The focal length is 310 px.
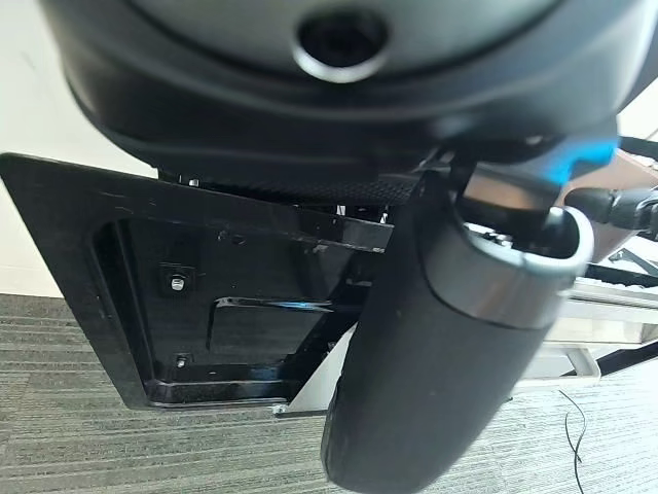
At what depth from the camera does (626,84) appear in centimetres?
5.0

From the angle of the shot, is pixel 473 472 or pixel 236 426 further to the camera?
pixel 473 472

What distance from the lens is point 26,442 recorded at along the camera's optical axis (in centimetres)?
49.5

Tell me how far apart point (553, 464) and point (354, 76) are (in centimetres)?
114.9

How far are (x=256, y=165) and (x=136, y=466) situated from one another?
27.25 inches

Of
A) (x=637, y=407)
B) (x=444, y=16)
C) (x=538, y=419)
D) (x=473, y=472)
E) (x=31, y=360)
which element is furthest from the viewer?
(x=637, y=407)

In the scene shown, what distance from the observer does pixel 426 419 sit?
0.067 meters

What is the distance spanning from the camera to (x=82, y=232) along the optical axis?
0.364 feet

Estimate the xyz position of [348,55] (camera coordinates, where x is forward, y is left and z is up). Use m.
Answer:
(0.044, -0.001, 0.029)

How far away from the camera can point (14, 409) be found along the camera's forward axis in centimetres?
51.2

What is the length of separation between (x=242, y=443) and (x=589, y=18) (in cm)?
72.6

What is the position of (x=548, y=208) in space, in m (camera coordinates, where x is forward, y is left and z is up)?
(0.055, -0.037, 0.009)

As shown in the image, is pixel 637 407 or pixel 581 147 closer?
pixel 581 147

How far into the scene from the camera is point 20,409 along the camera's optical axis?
514 millimetres

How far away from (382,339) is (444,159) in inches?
1.52

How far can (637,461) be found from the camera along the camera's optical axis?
0.943 m

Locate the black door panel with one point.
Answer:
(185, 300)

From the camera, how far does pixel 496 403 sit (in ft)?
0.215
